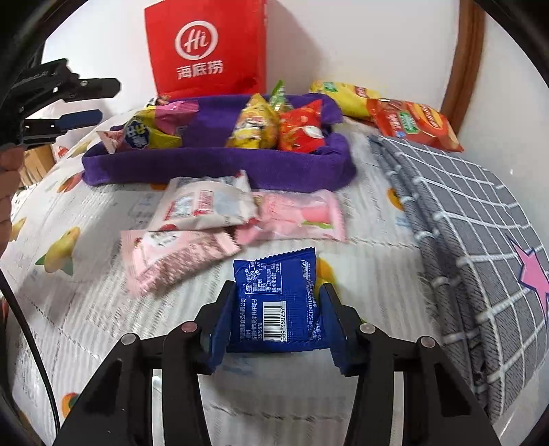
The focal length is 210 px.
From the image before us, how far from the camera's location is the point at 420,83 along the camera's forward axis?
336 millimetres

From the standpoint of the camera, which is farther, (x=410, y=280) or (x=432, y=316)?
(x=410, y=280)

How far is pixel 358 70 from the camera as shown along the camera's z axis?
1.159ft

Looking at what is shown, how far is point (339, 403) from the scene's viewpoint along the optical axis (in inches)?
3.18

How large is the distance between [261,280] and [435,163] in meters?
0.253

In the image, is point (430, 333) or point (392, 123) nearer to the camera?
point (430, 333)

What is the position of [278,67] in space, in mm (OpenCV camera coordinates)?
(-1, -375, 370)

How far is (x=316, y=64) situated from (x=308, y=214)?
42.7cm

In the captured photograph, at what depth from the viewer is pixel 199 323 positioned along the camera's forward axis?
77mm

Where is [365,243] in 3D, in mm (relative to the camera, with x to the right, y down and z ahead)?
(65, 8, 151)

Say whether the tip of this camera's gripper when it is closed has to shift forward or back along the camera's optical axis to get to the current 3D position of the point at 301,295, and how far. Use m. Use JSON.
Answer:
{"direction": "back", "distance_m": 0.023}

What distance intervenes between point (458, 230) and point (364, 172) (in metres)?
0.123

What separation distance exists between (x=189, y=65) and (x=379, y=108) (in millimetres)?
350

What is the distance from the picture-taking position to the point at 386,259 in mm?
142

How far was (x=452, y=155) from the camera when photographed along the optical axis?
227mm

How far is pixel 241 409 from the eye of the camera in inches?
3.09

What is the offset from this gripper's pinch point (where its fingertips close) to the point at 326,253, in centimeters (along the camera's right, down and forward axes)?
(3.1, -2.3, 1.6)

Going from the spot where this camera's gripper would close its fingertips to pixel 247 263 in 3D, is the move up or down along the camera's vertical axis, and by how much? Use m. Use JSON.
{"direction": "up", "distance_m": 0.019}

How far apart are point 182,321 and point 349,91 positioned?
0.436m

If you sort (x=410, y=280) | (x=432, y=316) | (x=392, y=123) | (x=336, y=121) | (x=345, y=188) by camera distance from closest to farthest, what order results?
(x=432, y=316)
(x=410, y=280)
(x=345, y=188)
(x=336, y=121)
(x=392, y=123)

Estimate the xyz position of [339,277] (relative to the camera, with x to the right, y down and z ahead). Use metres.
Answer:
(0.039, 0.029, 0.133)

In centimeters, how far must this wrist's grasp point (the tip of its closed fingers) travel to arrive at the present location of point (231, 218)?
5.6

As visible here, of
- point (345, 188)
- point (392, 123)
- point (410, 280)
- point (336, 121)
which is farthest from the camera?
point (392, 123)

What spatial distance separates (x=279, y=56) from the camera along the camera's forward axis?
34.9 centimetres

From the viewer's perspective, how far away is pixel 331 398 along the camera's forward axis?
0.083 meters

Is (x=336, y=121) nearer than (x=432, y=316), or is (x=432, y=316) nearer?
(x=432, y=316)

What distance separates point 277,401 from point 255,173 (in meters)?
0.164
